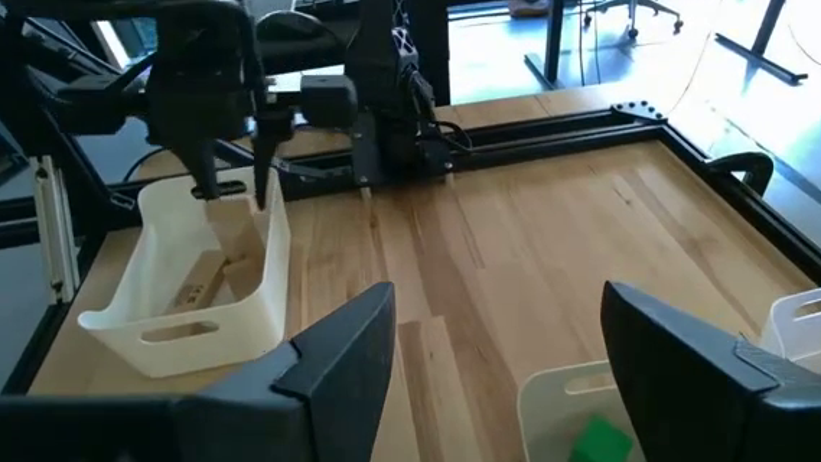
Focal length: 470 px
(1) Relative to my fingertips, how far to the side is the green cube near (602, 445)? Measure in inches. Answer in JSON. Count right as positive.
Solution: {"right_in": 3.4}
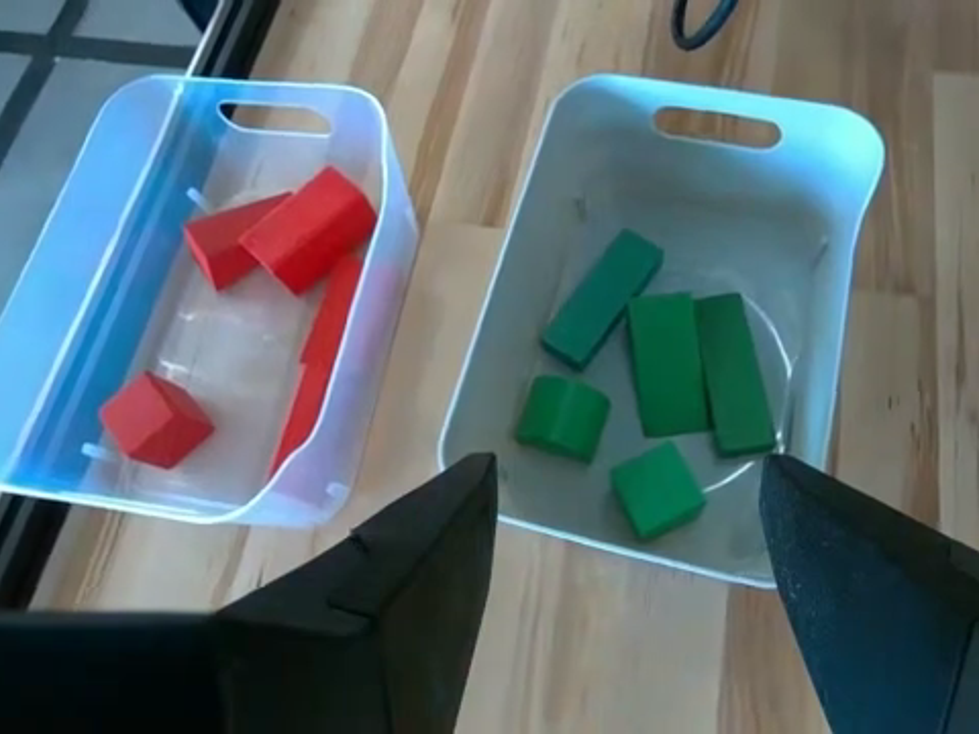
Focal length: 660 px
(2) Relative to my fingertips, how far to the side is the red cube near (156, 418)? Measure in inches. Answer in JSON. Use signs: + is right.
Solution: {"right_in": -8.0}
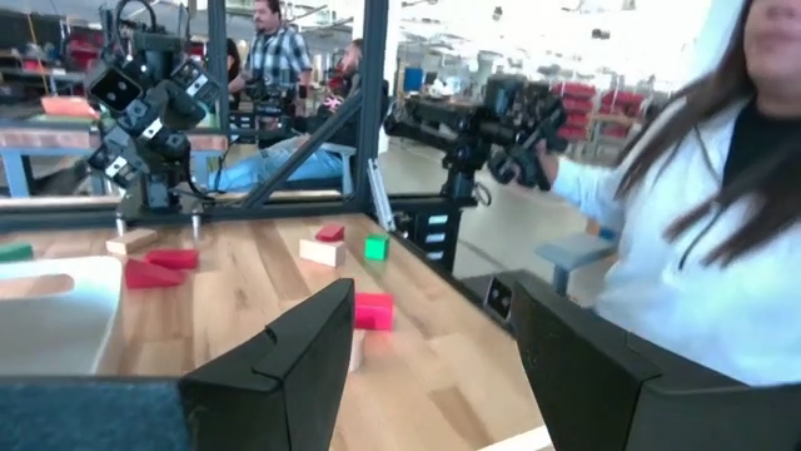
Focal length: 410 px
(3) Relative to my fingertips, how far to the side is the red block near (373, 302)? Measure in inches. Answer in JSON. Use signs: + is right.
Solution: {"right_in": -1.7}
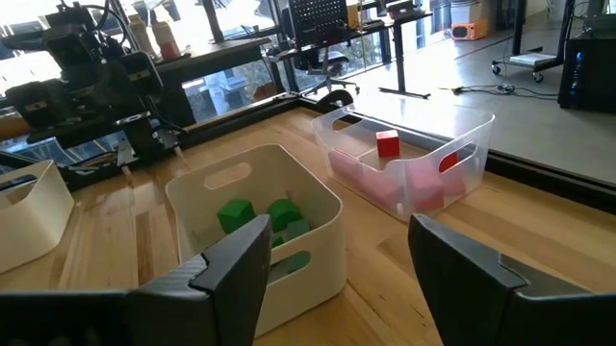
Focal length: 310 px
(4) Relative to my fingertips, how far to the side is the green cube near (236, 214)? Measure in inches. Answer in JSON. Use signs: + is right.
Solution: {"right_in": -4.0}
